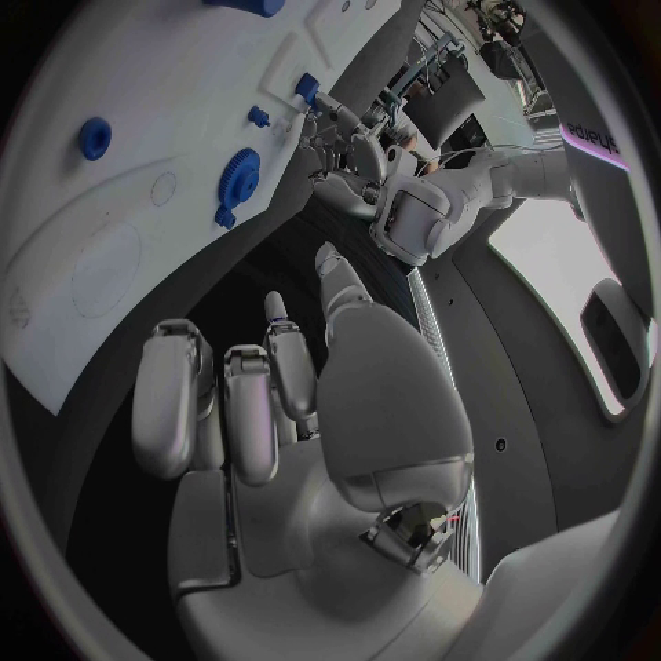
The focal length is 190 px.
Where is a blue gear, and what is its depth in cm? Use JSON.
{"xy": [241, 178], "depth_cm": 16.5}
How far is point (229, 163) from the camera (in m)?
0.147
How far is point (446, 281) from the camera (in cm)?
200.7
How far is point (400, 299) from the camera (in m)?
2.008
